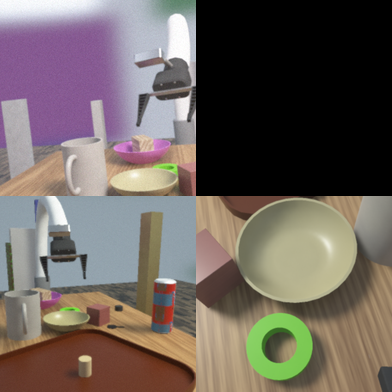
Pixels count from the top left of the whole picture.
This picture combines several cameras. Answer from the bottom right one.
Relative to the TCP, is the bowl at (296, 250) off to the right? True or false?
True.
Relative to the TCP, is the block at (204, 268) off to the right? True or false?
False.
Report the distance the bowl at (296, 250) lies ahead of the fingertips along the gripper's heading.
Roughly 17.0 cm ahead of the tips.
Along the tool's pointing axis, how far past the tip is the block at (204, 268)?
11.0 cm more.
